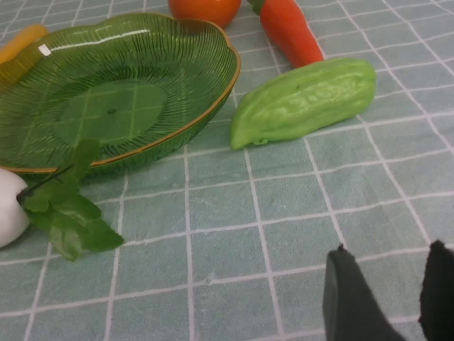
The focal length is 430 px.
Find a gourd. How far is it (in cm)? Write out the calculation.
Position in the image: (304, 99)
Endpoints: (230, 129), (375, 73)
Size in pixels = √((375 - 230)² + (129 - 73)²) = 155 px
True size ≈ 12.0 cm
Distance = focal length × true size / size in pixels = 430 × 12.0 / 155 = 33.3 cm
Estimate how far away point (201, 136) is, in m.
0.356
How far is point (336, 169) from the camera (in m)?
0.306
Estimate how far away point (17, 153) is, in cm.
37.0
